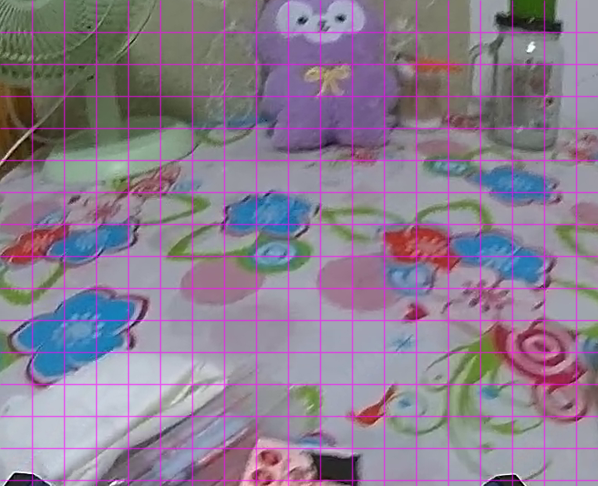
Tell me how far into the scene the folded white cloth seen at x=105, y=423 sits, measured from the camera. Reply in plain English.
The estimated depth of the folded white cloth seen at x=105, y=423 from the camera is 18.8 cm.
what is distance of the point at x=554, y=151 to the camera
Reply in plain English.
The distance between the lens and the point at x=554, y=151 is 55.7 cm.
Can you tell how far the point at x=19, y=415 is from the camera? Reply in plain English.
From where the picture was taken, the point at x=19, y=415 is about 19.7 cm away.
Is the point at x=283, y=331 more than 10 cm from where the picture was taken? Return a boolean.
True
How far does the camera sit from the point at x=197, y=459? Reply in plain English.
The z-distance from the camera to the point at x=197, y=459 is 20.1 cm.
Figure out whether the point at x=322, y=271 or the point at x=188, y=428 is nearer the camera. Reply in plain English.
Looking at the point at x=188, y=428 and the point at x=322, y=271, the camera sits closer to the point at x=188, y=428.
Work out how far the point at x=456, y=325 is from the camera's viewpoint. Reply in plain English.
The distance from the camera to the point at x=456, y=325 is 29.6 cm.
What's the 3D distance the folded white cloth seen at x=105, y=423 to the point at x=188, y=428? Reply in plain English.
Taking depth into account, the folded white cloth seen at x=105, y=423 and the point at x=188, y=428 are 3.5 cm apart.
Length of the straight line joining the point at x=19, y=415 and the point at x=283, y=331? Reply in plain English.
The 3D distance between the point at x=19, y=415 and the point at x=283, y=331 comes to 14.6 cm.
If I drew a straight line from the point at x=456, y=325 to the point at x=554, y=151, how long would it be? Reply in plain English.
The vector from the point at x=456, y=325 to the point at x=554, y=151 has a length of 35.4 cm.
